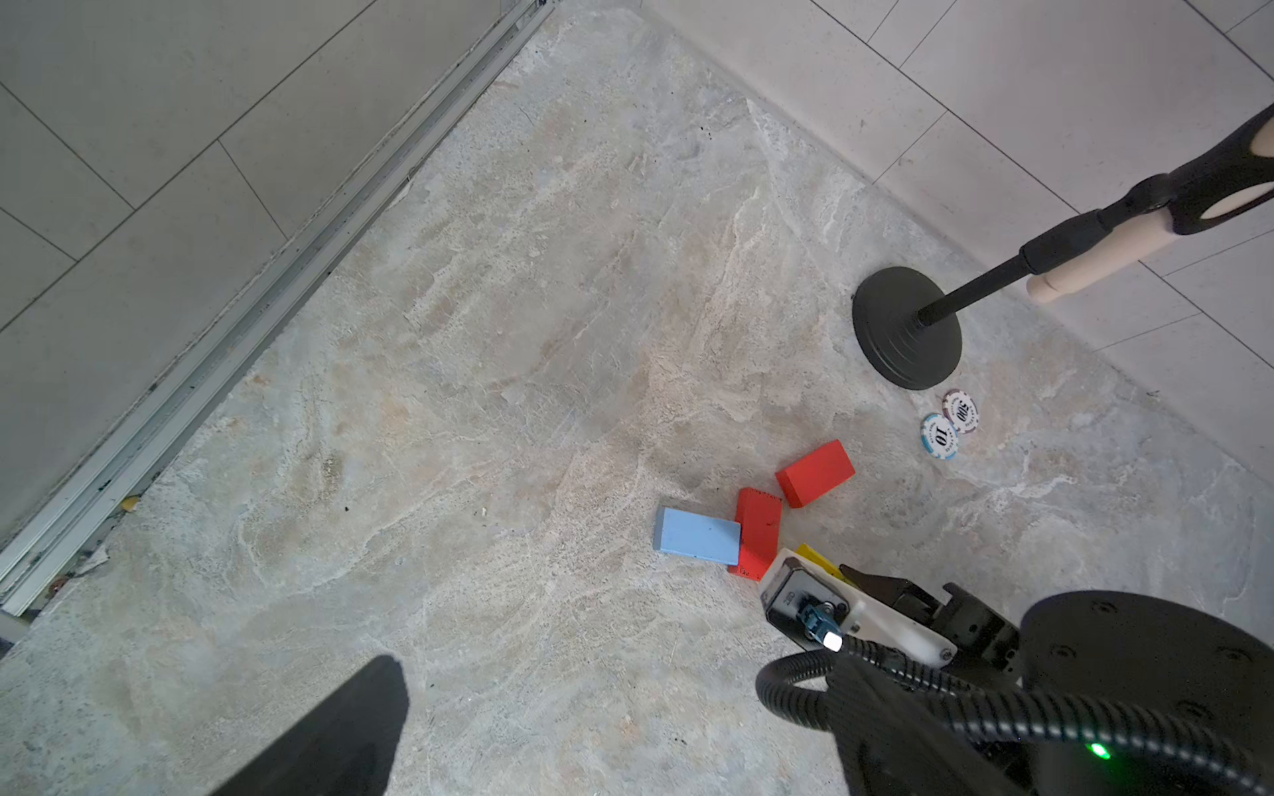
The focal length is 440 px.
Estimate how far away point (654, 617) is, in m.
0.299
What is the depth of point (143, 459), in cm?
25.4
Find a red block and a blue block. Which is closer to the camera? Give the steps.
Red block: at (825, 468), depth ≈ 34.6 cm
Blue block: at (687, 534), depth ≈ 30.4 cm
Depths: 30.4 < 34.6
Closer: blue block
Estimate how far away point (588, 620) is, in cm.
28.8
